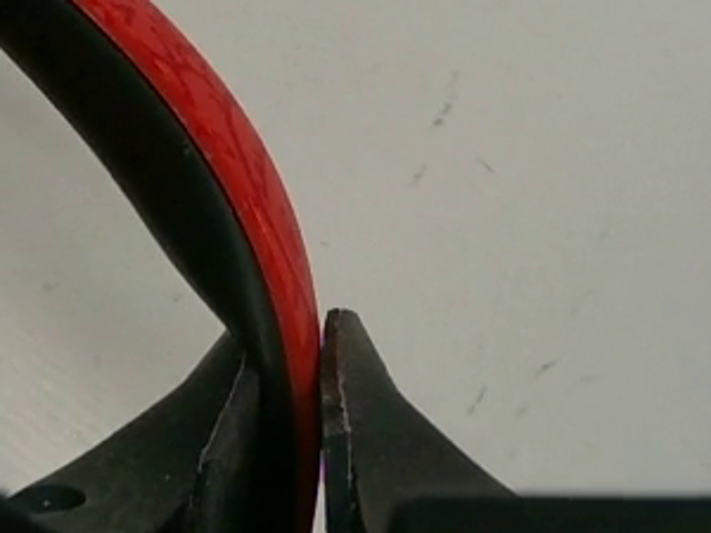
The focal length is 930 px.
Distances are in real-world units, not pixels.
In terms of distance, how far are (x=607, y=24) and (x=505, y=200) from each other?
13.6cm

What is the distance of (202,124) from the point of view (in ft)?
0.359

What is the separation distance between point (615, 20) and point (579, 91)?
5.8 centimetres

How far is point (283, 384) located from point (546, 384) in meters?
0.334

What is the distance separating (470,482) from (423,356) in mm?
315

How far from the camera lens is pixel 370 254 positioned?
0.400m

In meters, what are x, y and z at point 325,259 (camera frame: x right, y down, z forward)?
(-0.013, -0.003, 0.389)

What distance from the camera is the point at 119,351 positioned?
0.339 m

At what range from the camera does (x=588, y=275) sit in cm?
45.8

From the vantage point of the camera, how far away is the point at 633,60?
20.03 inches

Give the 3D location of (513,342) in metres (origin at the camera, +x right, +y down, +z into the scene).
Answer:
(0.072, 0.034, 0.427)

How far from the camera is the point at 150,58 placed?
10.9cm

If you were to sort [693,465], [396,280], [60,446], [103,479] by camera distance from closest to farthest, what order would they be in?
[103,479] < [60,446] < [396,280] < [693,465]

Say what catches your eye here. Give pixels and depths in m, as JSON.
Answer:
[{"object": "red headband", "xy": [103, 48], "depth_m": 0.107}]

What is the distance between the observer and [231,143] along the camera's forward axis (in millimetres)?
112

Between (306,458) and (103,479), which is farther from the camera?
(306,458)

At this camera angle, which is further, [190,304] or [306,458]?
[190,304]

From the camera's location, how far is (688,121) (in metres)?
0.520
